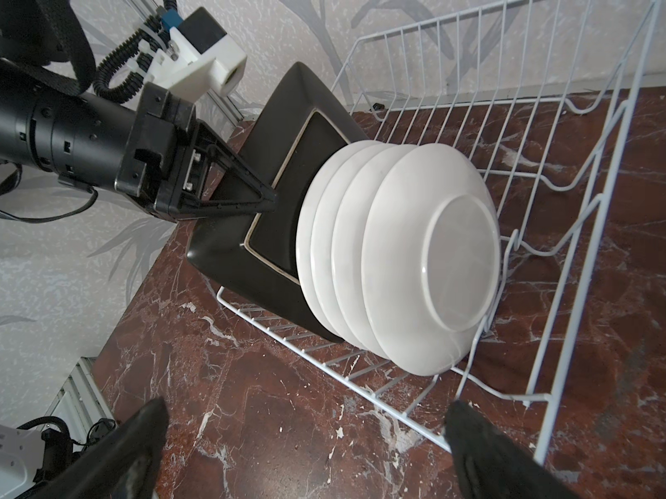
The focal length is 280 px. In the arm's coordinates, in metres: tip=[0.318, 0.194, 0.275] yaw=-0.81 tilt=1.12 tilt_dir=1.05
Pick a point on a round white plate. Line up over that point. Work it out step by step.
Round white plate: at (360, 193)
Where the gripper would land: (428, 432)
Error right in the picture ≈ 0.012 m, after correcting for the viewing angle (in raw pixels, the point is left of the landing spot)
Error up in the picture ≈ 0.154 m
Picture right, in the arm's axes = (cos(yaw), sin(yaw)) = (cos(-0.81), sin(-0.81)) = (0.689, -0.724)
Picture up, in the arm's axes = (-sin(yaw), cos(yaw)) = (0.724, 0.689)
Move = error right × picture right + error up × picture up = 0.012 × (0.689, -0.724) + 0.154 × (0.724, 0.689) = (0.120, 0.097) m
Goal = tip + move = (0.318, 0.194) + (0.120, 0.097) = (0.438, 0.291) m
Distance to move = √(0.120² + 0.097²) = 0.154 m
Lined up already (within 0.02 m)? 0.154 ≥ 0.02, so no
